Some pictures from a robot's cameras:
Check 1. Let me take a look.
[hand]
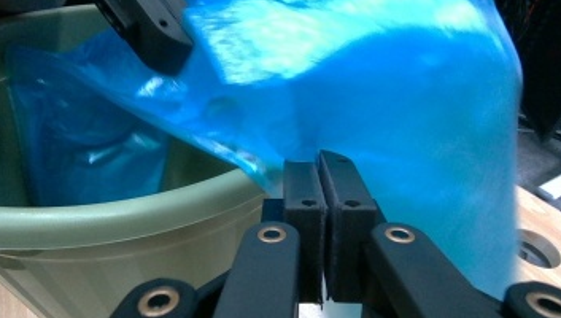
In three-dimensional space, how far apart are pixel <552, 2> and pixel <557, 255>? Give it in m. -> Approx. 1.795 m.
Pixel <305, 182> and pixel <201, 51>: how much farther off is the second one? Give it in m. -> Approx. 0.041 m.
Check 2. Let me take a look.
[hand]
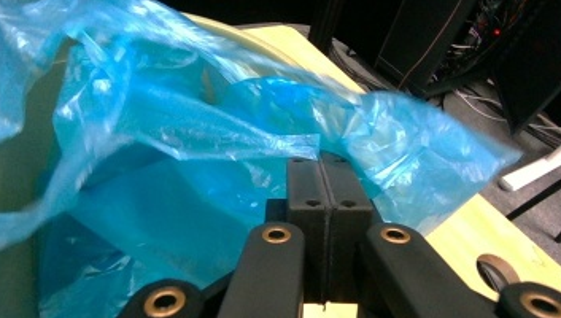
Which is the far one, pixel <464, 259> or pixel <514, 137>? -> Pixel <514, 137>.
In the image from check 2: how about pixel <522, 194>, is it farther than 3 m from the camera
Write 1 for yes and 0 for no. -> 0
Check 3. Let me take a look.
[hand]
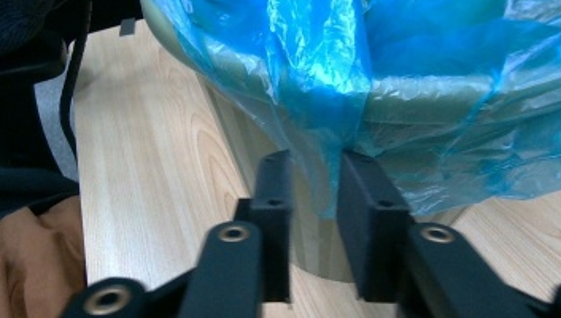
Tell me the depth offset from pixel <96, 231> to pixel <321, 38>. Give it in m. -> Approx. -0.208 m.
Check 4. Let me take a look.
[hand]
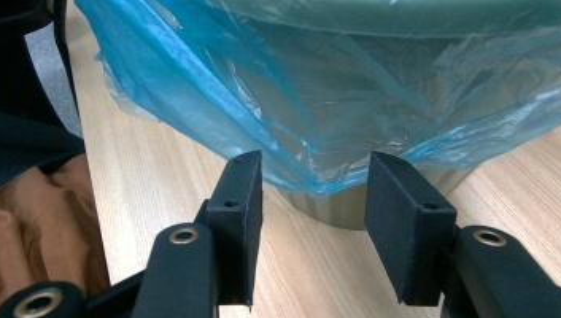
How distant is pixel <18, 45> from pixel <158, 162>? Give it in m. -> Approx. 0.235 m.
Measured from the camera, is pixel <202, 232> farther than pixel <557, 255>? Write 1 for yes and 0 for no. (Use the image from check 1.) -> 0
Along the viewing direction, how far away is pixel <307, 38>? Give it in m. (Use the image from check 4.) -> Approx. 0.076 m.
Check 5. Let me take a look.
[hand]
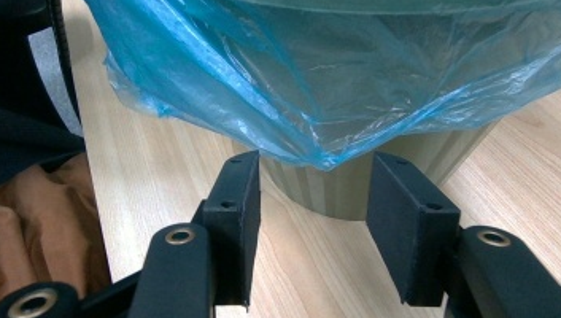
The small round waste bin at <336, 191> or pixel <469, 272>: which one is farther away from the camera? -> The small round waste bin at <336, 191>.
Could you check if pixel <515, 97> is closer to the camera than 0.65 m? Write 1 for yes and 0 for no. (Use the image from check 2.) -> 0
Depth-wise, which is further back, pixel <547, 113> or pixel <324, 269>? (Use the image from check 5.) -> Pixel <547, 113>.
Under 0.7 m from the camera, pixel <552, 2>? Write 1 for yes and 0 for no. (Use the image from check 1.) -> 0
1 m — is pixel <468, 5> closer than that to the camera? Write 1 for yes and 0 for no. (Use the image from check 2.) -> 0
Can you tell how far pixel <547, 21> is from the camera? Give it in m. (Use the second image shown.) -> Approx. 1.524 m.
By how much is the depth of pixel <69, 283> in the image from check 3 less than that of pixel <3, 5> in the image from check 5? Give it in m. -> 0.050 m.
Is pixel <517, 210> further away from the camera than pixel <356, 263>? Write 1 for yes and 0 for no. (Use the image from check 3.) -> 1
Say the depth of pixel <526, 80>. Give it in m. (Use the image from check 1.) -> Approx. 1.694 m.
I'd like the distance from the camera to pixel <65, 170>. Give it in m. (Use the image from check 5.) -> Approx. 0.379 m.
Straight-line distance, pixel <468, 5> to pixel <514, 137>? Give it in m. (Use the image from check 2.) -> Approx. 0.753 m.
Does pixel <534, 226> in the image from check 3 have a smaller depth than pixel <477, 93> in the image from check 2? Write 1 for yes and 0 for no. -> 1
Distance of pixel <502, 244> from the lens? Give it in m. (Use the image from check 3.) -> Approx. 0.265 m.
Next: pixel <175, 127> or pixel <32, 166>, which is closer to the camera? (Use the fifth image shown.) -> Pixel <175, 127>.
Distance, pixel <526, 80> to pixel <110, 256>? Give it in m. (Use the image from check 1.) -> Approx. 2.071 m.
